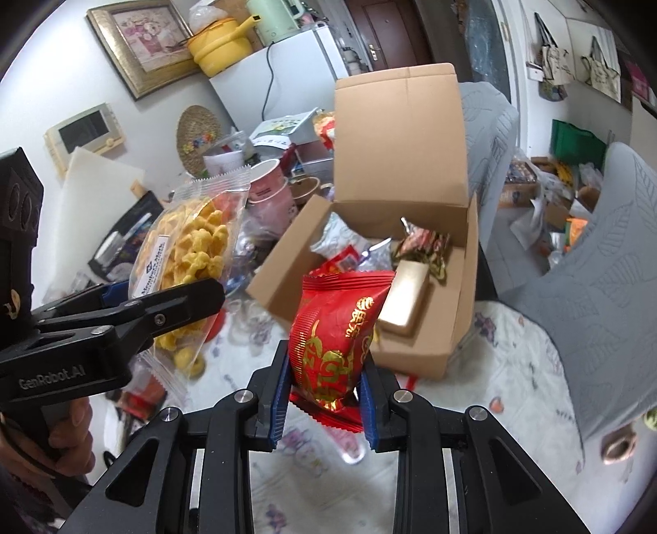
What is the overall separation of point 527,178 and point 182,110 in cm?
178.7

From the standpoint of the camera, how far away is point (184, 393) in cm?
11.3

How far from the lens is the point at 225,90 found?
0.730m

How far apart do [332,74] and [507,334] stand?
3.047 ft

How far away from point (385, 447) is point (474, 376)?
263 millimetres

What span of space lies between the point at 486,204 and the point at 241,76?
924 millimetres

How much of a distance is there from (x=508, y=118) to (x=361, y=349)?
473 mm

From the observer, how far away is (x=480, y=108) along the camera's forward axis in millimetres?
389

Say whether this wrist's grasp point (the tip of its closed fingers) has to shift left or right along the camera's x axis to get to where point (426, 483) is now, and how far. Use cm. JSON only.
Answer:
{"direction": "right", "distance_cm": 2.2}

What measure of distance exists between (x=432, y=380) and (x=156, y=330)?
29.5cm

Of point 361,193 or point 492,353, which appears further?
point 361,193

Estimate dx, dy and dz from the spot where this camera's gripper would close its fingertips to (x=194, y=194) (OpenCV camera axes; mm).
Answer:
(-83, -92, 11)

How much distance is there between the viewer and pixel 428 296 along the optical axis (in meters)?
0.347

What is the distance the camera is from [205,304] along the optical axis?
10.7 centimetres

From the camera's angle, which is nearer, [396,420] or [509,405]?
[396,420]

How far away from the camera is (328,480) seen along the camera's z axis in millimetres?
234

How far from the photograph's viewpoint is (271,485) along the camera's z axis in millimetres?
249

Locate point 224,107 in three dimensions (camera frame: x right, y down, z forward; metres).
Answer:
(-0.431, -0.754, 0.854)

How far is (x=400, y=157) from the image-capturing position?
13.75 inches

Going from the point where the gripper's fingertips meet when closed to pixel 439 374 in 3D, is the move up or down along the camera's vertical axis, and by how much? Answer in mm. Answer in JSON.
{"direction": "down", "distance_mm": 71}

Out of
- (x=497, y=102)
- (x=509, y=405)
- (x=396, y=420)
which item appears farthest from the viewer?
(x=497, y=102)

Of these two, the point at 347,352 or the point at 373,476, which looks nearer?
the point at 347,352

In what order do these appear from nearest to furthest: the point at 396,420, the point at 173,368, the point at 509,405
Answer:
the point at 396,420 → the point at 173,368 → the point at 509,405

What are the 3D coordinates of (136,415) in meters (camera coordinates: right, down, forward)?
(-0.390, 0.281, 0.364)

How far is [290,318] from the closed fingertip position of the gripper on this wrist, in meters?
0.245

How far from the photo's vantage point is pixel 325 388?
3.45 inches

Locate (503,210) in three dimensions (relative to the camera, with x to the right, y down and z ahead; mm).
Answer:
(1137, -446, 1259)
